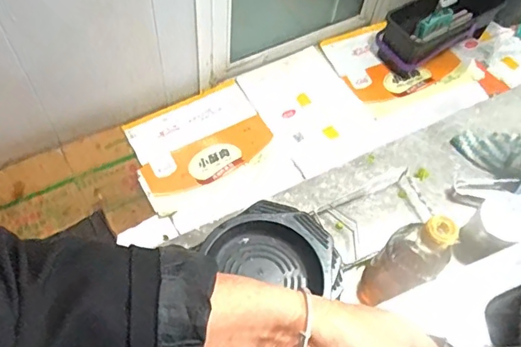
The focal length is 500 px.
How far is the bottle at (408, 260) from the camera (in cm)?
59.1
